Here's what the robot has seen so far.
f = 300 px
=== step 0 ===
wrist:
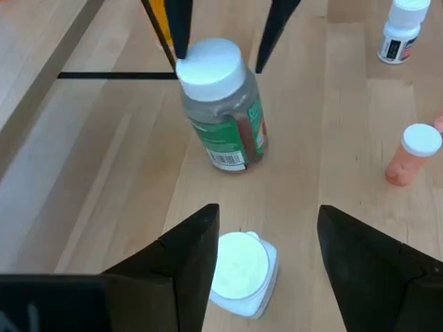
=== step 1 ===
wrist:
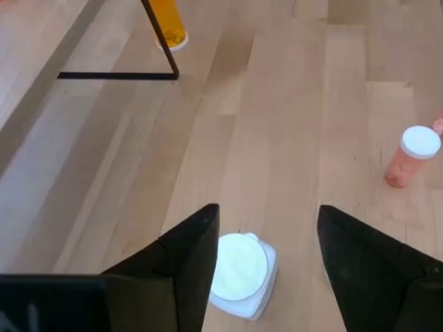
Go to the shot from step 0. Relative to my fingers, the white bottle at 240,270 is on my left.
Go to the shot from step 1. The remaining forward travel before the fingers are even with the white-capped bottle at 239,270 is 0.051 m.
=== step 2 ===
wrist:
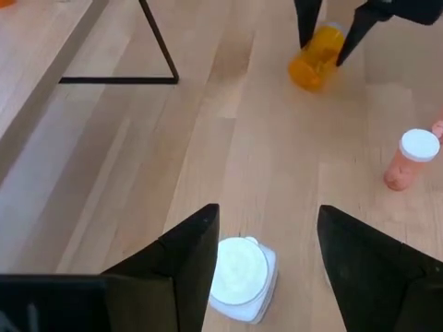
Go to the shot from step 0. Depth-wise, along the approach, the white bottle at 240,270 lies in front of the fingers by 0.050 m.
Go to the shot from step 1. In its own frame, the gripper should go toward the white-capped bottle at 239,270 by 0.012 m to the left and 0.062 m down.
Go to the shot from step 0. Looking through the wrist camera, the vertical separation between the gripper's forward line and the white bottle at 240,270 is 0.062 m down.
